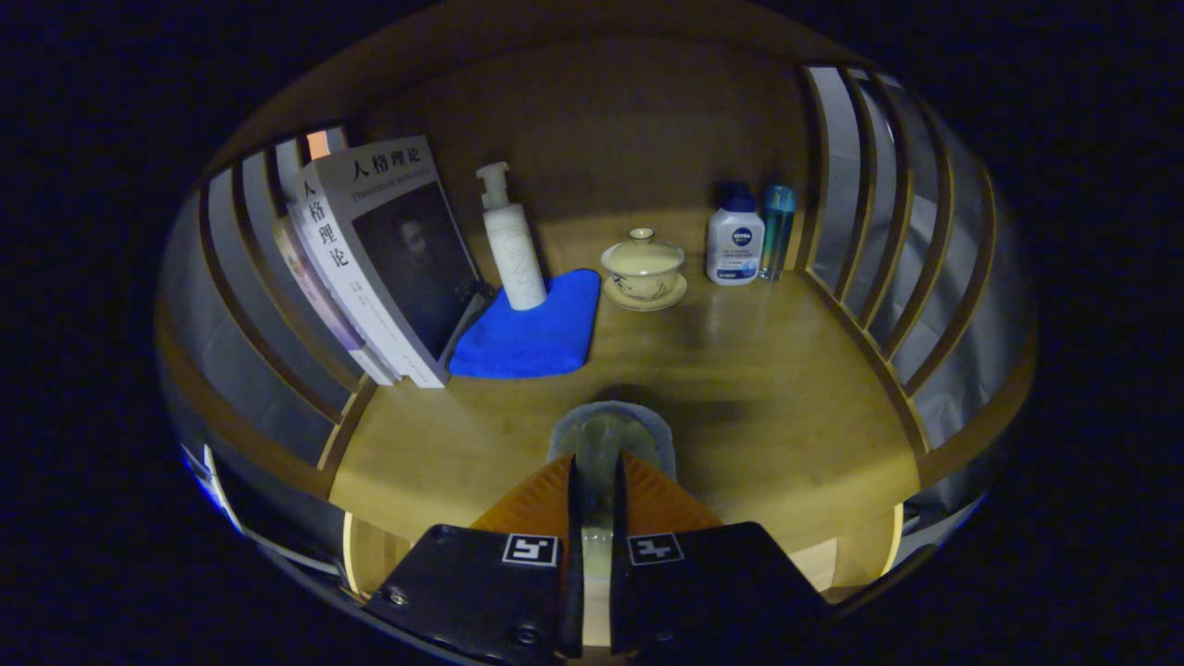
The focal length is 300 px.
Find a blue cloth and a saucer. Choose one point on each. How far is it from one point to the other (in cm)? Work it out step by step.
Blue cloth: pixel (528, 343), depth ≈ 26.0 cm
Saucer: pixel (622, 302), depth ≈ 29.6 cm
Gap in the image plane ≈ 9.8 cm
Depth gap = 29.6 - 26.0 = 3.6 cm
Straight-line distance = √(gap in the image plane² + depth gap²) = √(9.8² + 3.6²) = 10.4 cm
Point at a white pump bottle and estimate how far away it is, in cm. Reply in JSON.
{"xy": [507, 229], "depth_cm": 26.0}
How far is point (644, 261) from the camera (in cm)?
26.2
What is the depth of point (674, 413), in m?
0.206
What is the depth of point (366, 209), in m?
0.146
